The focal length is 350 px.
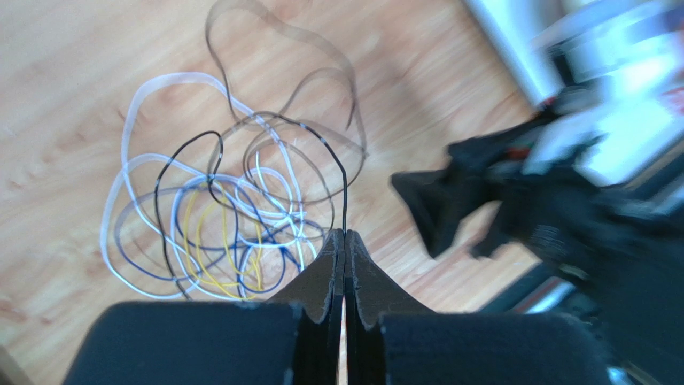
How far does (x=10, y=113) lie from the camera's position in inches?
12.00

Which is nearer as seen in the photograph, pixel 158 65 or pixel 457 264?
pixel 158 65

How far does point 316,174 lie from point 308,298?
0.880ft

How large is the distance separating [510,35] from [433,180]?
219 mm

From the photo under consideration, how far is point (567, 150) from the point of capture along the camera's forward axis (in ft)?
0.630

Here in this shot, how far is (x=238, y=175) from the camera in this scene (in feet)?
1.088

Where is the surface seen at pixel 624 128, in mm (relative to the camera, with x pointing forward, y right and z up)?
(370, 300, 72)

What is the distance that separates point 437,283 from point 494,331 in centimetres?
35.0

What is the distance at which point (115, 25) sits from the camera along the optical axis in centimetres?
31.0

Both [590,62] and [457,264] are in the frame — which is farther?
[457,264]

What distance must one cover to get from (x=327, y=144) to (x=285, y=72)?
0.079 metres

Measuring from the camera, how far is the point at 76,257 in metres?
0.319

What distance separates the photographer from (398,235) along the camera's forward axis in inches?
13.95

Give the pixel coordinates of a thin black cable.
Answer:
(344, 189)

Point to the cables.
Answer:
(217, 228)

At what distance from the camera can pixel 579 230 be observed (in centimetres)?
18.0

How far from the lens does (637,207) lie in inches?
7.09

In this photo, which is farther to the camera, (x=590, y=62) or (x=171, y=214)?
(x=171, y=214)

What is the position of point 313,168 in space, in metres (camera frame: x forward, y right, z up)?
(0.340, -0.033, 0.026)
